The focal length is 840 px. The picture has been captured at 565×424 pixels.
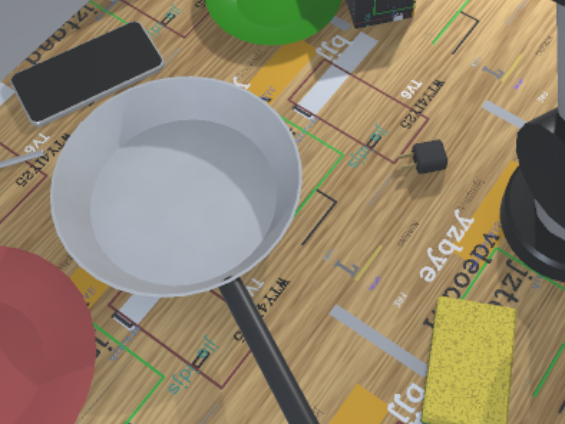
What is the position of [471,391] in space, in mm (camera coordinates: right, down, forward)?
(162, 155, 727)

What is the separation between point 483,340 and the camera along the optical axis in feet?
2.45

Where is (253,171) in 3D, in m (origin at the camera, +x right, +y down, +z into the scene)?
(-0.030, -0.042, 0.864)

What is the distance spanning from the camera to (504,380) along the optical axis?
28.71 inches

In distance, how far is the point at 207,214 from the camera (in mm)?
846

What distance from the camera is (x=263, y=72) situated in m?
0.92

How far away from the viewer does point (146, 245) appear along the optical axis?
834 millimetres

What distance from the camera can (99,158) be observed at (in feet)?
2.86

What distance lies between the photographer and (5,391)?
780mm

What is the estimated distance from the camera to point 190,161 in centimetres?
87.3

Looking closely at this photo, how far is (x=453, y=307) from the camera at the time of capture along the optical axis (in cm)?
76.1

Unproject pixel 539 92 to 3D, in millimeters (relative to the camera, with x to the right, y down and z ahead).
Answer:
(279, -129, 891)
